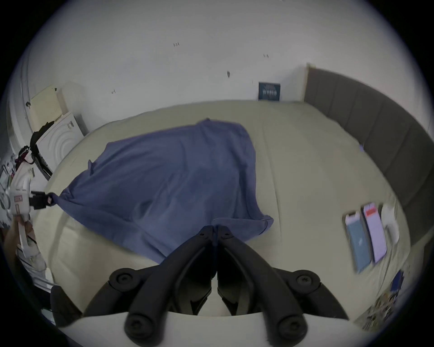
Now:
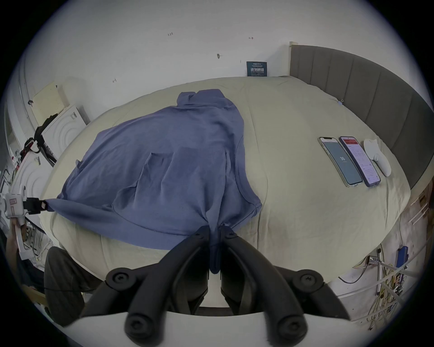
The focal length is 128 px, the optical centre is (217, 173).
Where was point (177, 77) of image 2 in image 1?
[182, 95]
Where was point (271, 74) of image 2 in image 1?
[284, 98]
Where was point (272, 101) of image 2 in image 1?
[295, 151]
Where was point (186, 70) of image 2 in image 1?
[192, 87]
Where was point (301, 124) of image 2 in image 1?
[328, 195]
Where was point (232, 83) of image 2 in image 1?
[245, 112]
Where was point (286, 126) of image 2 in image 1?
[314, 202]
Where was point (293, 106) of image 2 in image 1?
[319, 160]
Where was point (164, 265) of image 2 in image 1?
on the gripper
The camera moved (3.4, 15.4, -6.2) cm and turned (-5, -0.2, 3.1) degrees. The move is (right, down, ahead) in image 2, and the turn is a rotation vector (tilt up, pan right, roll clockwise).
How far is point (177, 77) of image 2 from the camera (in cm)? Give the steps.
Match in image 1: (182, 95)
Lens distortion: too large to triangulate
Estimated depth ≈ 83.4 cm
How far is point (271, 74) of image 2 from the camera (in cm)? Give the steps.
Match in image 1: (284, 98)
Lens distortion: too large to triangulate
Estimated depth ≈ 81.7 cm
